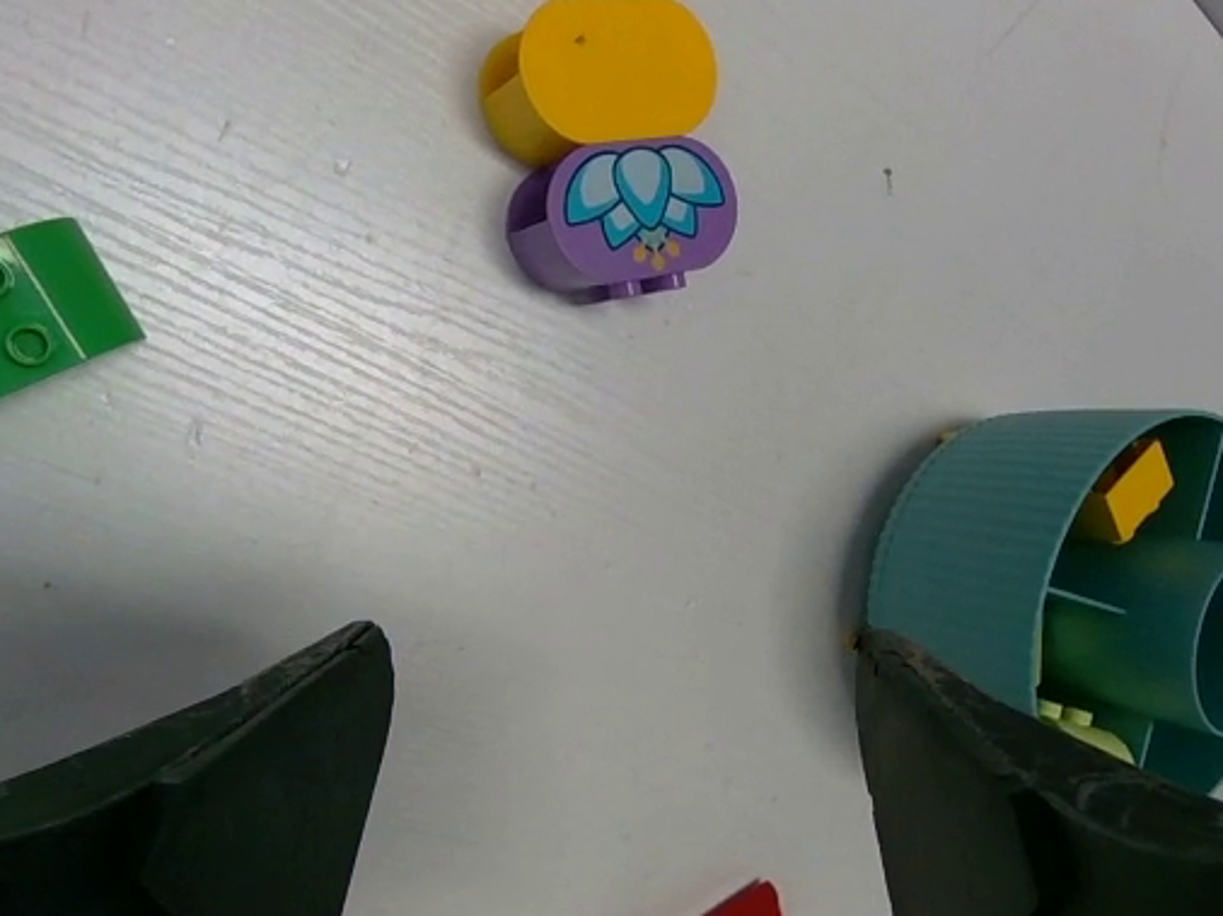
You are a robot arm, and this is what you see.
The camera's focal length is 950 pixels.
If I drag the purple two-by-four brick at [632, 216] straight away from the lime green lego at [13, 308], which way does it move in the image, left or right? Format: JSON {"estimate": "right"}
Explaining to a person looking back at the camera: is the purple two-by-four brick at [632, 216] on their left or right relative to the lime green lego at [13, 308]? Format: JSON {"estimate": "left"}
